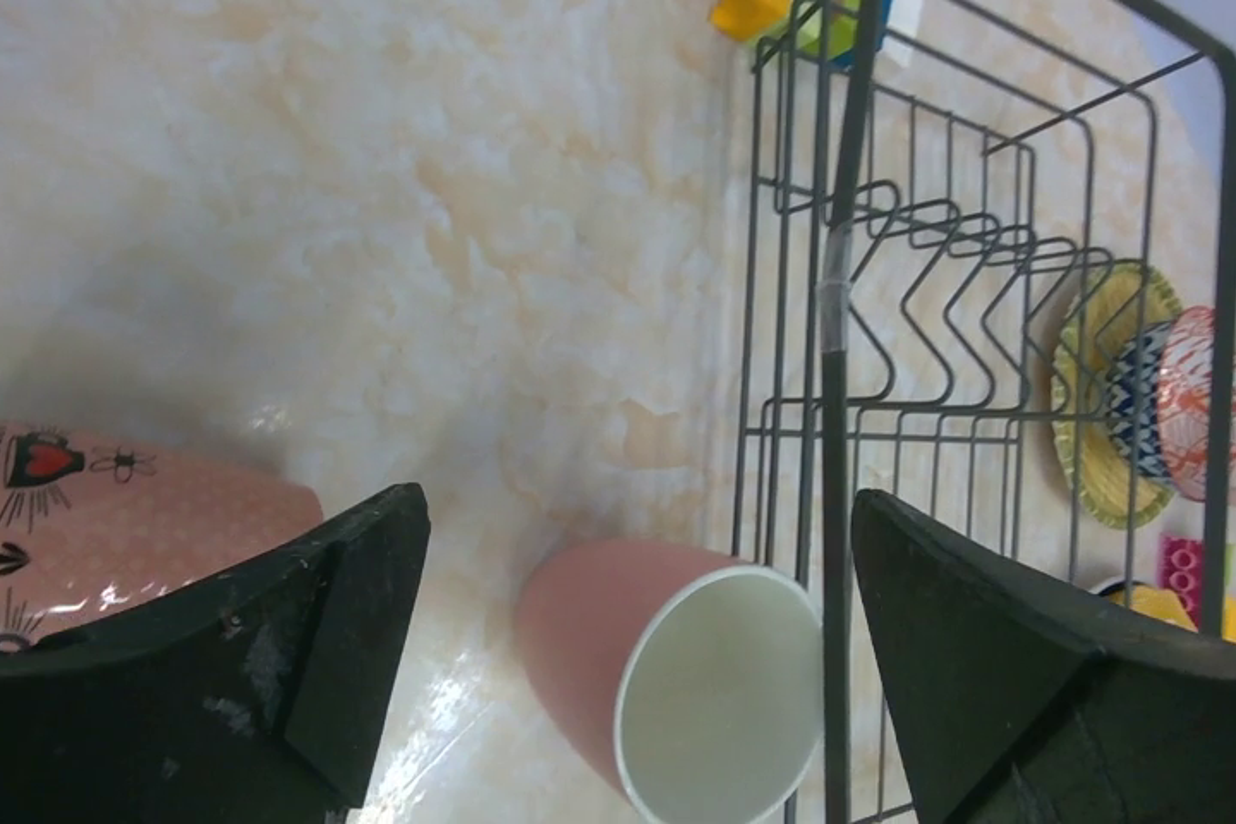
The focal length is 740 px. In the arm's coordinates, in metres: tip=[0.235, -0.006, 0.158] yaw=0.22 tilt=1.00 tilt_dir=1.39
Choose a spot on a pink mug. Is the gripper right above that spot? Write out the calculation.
Pink mug: at (67, 522)
Spot straight below the gripper: (428, 468)
Offset right in the image ≈ -0.102 m
Offset up in the image ≈ -0.007 m
Image right, in the arm's axes = (cos(yaw), sin(yaw)) = (cos(0.22), sin(0.22)) = (0.976, 0.218)
Image up, in the arm's axes = (-sin(yaw), cos(yaw)) = (-0.218, 0.976)
Move = offset right × image right + offset up × image up = -0.102 × (0.976, 0.218) + (-0.007) × (-0.218, 0.976) = (-0.098, -0.029) m
New position = tip + move = (0.235, -0.006) + (-0.098, -0.029) = (0.137, -0.035) m
Distance to move = √((-0.098)² + (-0.029)²) = 0.102 m
Lined up (within 0.02 m)? 0.102 ≥ 0.02, so no
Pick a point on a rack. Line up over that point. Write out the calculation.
Rack: at (927, 258)
Spot straight below the gripper: (428, 468)
Offset right in the image ≈ 0.276 m
Offset up in the image ≈ 0.110 m
Image right, in the arm's axes = (cos(yaw), sin(yaw)) = (cos(0.22), sin(0.22)) = (0.976, 0.218)
Image up, in the arm's axes = (-sin(yaw), cos(yaw)) = (-0.218, 0.976)
Move = offset right × image right + offset up × image up = 0.276 × (0.976, 0.218) + 0.110 × (-0.218, 0.976) = (0.245, 0.168) m
New position = tip + move = (0.235, -0.006) + (0.245, 0.168) = (0.480, 0.162) m
Distance to move = √(0.245² + 0.168²) = 0.297 m
Lined up before the move (within 0.02 m)? 0.297 ≥ 0.02, so no
